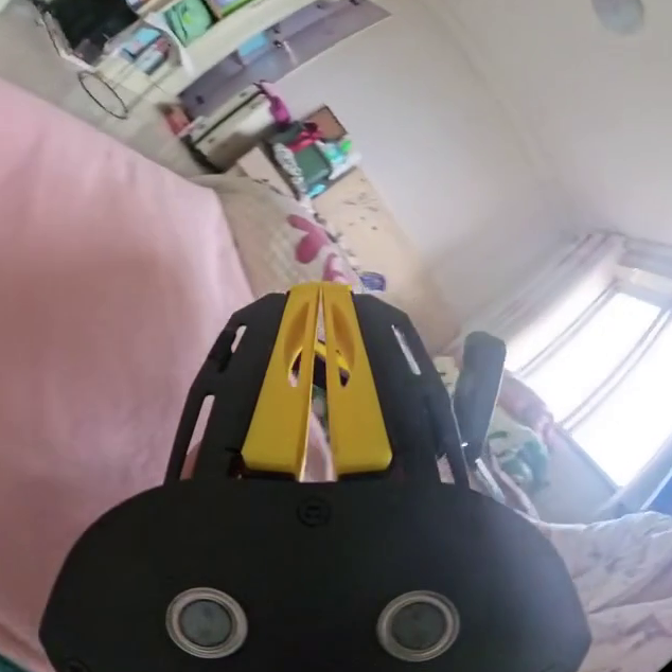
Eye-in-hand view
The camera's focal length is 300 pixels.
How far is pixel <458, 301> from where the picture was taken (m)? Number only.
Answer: 3.66
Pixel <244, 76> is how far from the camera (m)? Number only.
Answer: 2.38
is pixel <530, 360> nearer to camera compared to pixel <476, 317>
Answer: yes
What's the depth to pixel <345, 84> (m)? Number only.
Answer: 2.53
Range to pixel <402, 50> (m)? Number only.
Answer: 2.36
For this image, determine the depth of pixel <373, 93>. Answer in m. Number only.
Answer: 2.60
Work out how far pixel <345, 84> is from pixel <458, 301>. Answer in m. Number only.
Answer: 3.00
